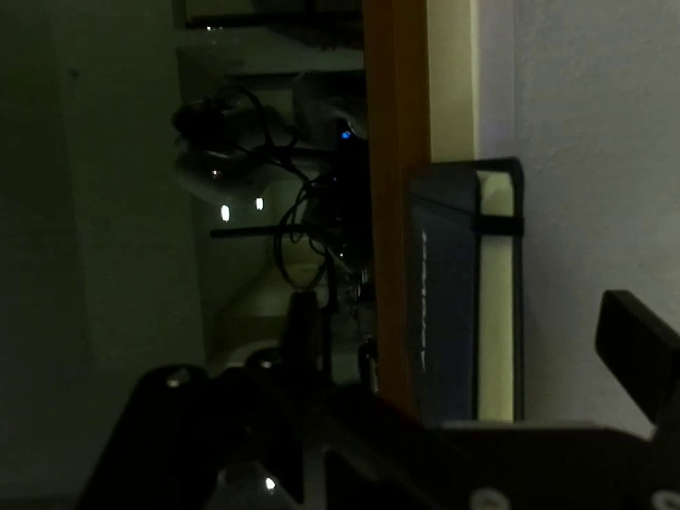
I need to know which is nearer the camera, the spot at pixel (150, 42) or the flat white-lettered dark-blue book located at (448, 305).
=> the flat white-lettered dark-blue book located at (448, 305)
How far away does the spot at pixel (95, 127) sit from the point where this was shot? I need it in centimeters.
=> approx. 405.9 centimeters
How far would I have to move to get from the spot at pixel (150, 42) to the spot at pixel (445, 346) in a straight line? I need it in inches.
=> approx. 173.5 inches
